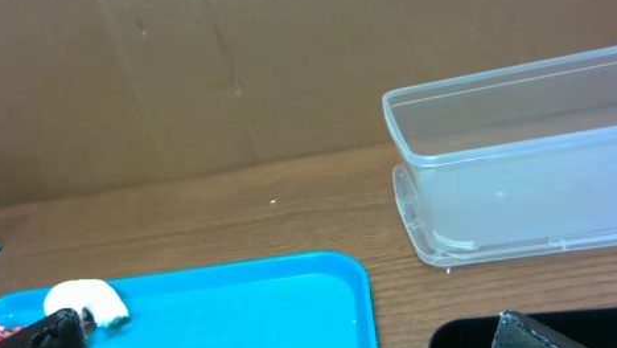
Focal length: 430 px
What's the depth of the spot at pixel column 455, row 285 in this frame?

About 35 centimeters.

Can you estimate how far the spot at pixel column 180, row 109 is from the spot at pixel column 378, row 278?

About 39 centimeters.

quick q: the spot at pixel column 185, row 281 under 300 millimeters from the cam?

No.

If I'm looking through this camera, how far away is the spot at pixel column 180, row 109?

About 62 centimeters.

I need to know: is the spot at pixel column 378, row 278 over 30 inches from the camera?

No.

